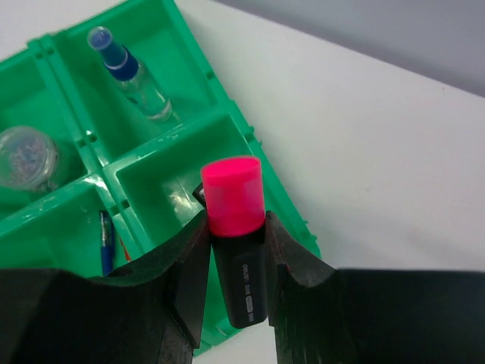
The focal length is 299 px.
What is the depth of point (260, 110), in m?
0.33
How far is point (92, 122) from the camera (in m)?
0.25
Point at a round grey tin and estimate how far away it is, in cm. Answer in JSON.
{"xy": [26, 156], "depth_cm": 26.4}
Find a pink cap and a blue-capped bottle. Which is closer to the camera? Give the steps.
Pink cap: at (232, 193), depth ≈ 12.0 cm
Blue-capped bottle: at (127, 71), depth ≈ 22.9 cm
Comparison: 12.0 < 22.9
Answer: pink cap
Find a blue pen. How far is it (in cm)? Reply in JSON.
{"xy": [106, 241], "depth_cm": 29.5}
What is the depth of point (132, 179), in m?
0.25
